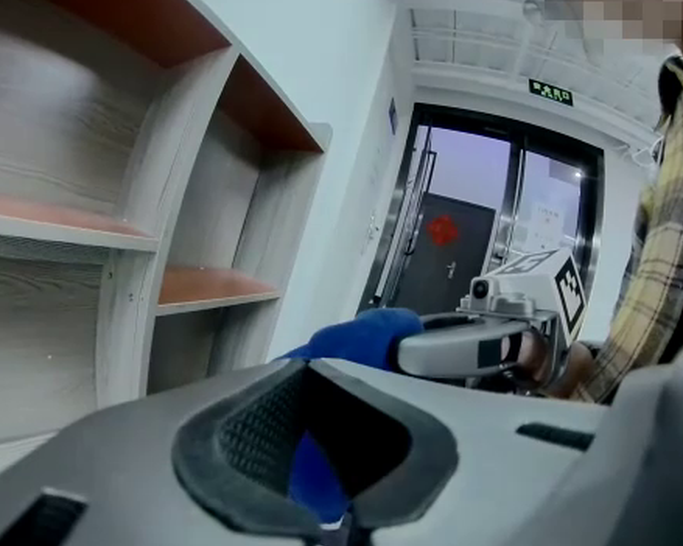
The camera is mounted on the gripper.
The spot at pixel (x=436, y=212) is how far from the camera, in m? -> 2.552 m
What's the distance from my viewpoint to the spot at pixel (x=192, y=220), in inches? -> 12.6 in
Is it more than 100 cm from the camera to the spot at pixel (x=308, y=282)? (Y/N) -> N
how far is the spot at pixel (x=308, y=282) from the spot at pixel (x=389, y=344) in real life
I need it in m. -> 0.707 m
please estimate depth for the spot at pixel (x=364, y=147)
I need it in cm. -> 107.7 cm
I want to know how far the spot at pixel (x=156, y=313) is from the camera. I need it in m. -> 0.182 m
